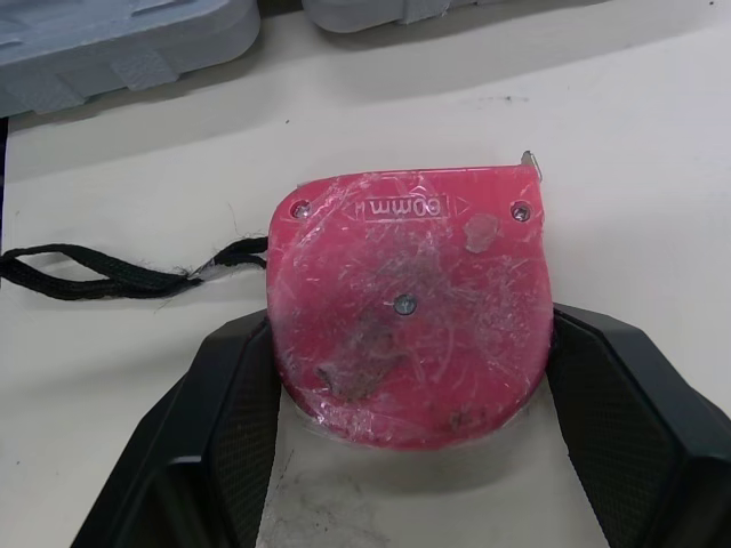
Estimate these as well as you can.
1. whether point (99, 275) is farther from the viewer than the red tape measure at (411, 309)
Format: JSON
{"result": true}
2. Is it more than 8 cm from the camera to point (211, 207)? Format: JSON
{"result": true}
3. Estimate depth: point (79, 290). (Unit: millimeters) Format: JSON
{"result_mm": 106}
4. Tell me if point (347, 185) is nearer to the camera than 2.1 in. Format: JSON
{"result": false}
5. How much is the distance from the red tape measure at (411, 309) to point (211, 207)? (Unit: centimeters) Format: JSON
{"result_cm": 6.0}
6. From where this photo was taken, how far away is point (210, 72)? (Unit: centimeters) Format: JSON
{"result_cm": 12.7}
